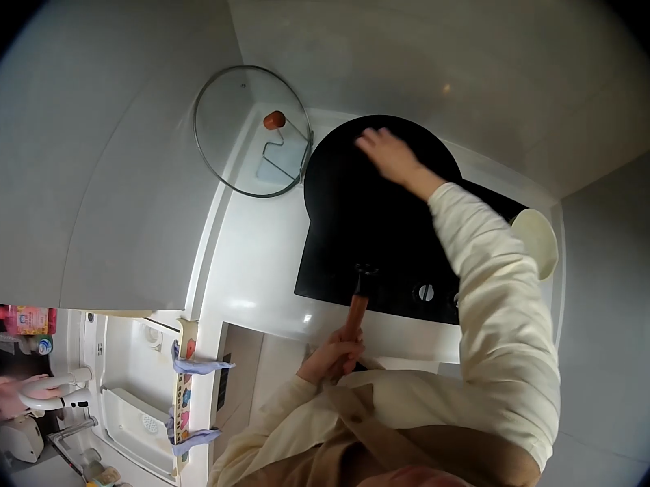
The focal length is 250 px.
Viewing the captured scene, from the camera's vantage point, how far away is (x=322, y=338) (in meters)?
0.523

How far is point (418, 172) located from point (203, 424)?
2.487 ft

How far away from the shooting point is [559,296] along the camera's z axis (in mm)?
560

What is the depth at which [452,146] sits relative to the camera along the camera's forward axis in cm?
59.8

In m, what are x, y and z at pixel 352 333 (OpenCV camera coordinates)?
(0.051, 0.164, 0.433)

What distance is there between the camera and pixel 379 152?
1.353 ft

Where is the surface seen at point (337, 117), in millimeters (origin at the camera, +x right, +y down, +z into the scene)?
(36, -365, 653)

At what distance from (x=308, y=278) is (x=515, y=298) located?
1.391ft

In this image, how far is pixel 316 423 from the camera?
276 millimetres

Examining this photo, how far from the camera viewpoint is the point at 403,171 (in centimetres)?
39.4

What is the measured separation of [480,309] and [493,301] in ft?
0.074

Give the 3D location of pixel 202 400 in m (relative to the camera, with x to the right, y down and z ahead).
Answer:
(-0.314, 0.393, 0.485)

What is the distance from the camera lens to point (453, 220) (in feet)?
1.103

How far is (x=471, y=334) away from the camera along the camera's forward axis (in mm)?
270

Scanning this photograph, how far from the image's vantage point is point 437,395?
0.820 ft
